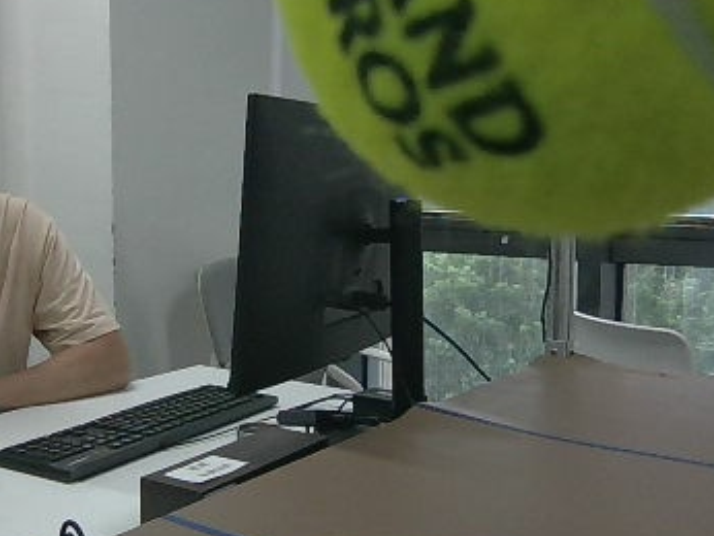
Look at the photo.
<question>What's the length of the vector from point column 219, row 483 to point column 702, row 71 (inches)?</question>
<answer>They're about 34.8 inches apart.</answer>
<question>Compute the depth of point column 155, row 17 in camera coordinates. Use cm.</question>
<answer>Its depth is about 244.2 centimetres.</answer>
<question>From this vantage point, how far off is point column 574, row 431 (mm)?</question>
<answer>It's about 1004 millimetres away.</answer>
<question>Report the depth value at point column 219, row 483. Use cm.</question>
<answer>92.8 centimetres.</answer>
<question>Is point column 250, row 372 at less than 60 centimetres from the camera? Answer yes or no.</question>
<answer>No.</answer>
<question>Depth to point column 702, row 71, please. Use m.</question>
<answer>Roughly 0.090 metres.</answer>
